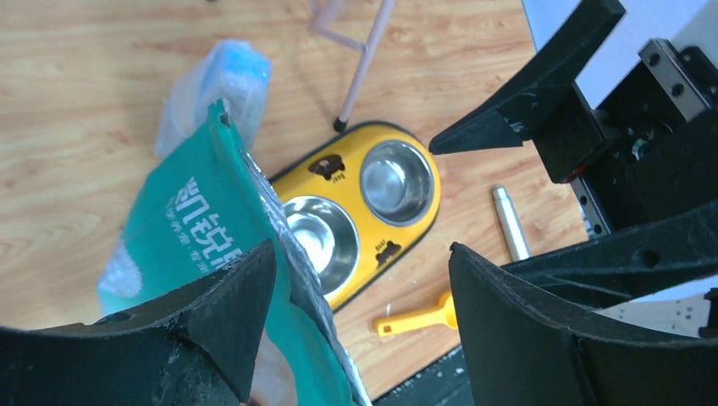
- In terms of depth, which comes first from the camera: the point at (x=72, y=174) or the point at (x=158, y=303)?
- The point at (x=158, y=303) is nearer the lens.
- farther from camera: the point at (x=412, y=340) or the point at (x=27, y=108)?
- I think the point at (x=412, y=340).
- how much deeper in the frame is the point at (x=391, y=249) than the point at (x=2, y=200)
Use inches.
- by 6.4 inches
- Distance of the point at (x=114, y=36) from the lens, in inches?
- That's 17.5 inches.
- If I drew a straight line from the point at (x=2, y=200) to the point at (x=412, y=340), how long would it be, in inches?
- Roughly 21.9 inches.
